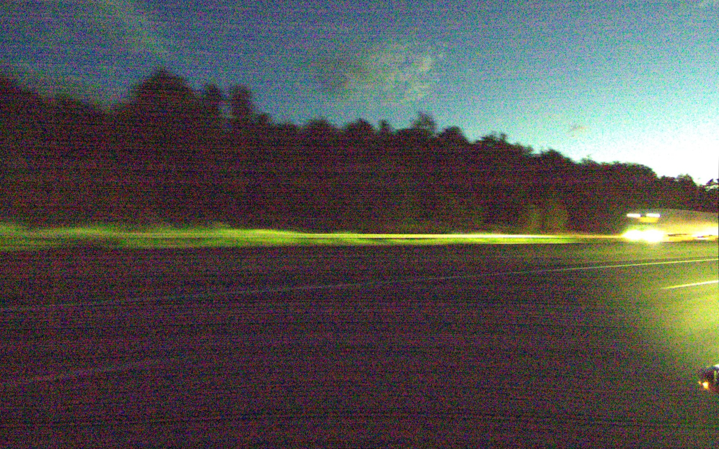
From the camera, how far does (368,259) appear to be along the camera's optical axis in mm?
11015

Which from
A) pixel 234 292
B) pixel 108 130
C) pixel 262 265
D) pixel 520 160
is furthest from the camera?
pixel 520 160

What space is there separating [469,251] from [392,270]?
3.44 metres

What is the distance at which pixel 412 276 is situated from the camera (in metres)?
10.7

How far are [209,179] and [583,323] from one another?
139 feet

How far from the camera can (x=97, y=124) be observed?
41.9 m

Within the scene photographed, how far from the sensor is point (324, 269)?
10.2 m

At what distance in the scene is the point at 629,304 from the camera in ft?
24.1

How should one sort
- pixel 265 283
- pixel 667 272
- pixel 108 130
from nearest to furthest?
pixel 265 283 < pixel 667 272 < pixel 108 130

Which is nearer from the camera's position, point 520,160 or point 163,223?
point 163,223

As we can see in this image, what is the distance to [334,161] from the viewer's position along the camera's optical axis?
176 feet

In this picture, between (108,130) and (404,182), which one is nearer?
(404,182)

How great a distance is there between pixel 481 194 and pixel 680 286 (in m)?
59.8

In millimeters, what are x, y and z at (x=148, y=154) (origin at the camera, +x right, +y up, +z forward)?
(-25162, 8229, 43508)

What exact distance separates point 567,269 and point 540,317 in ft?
27.6

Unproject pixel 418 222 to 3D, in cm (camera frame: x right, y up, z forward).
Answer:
(725, 60, 4778)

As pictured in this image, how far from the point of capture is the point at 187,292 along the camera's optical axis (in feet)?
25.1

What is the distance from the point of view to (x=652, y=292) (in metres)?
8.70

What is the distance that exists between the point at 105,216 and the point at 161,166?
1299cm

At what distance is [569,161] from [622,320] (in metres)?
84.6

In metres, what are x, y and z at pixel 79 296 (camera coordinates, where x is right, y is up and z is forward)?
(-5.42, -1.27, 7.08)

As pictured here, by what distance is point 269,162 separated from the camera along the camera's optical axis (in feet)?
166

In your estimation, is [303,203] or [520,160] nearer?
[303,203]
